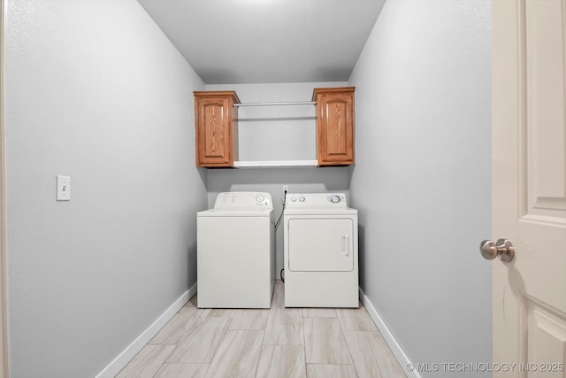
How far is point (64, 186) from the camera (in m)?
1.17
